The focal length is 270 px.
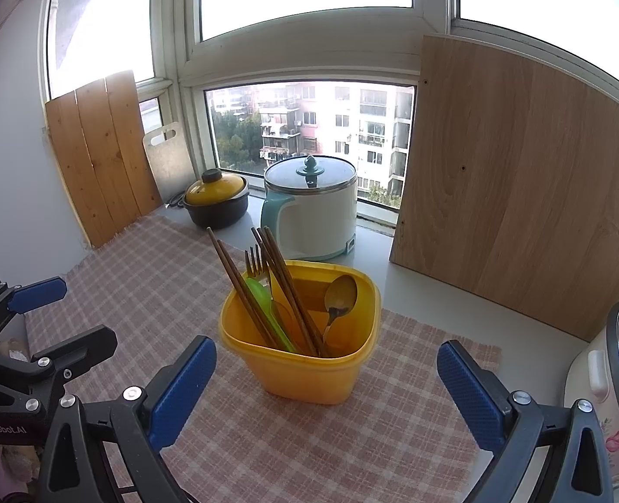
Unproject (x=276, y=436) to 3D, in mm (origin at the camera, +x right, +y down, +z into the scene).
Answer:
(-42, 218, 261)

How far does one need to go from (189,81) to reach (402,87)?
0.599m

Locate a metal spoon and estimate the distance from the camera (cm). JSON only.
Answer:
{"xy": [340, 299], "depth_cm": 28.8}

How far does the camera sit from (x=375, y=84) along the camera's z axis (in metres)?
0.447

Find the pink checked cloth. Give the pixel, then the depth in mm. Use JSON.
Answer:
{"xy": [322, 445], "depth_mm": 249}

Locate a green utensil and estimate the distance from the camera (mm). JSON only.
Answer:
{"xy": [265, 310], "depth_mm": 273}

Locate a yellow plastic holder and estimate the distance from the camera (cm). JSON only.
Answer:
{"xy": [304, 358], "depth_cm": 19.9}

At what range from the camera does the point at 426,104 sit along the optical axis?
1.094 feet

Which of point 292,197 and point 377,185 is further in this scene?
point 377,185

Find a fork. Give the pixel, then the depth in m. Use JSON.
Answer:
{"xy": [256, 265], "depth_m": 0.289}

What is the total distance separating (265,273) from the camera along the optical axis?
0.952ft

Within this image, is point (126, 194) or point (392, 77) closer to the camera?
point (392, 77)

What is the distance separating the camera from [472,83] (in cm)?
27.6

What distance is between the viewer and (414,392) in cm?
29.1

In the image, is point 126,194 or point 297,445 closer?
point 297,445

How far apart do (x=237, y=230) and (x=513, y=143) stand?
1.876 ft

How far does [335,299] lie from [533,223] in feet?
1.085

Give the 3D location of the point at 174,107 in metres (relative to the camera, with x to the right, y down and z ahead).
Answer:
(-0.428, -0.455, 0.674)

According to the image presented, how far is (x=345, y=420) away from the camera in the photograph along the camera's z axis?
0.273m

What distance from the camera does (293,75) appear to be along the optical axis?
0.485 meters

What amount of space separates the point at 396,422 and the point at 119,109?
0.897 m

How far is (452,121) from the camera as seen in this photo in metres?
0.323
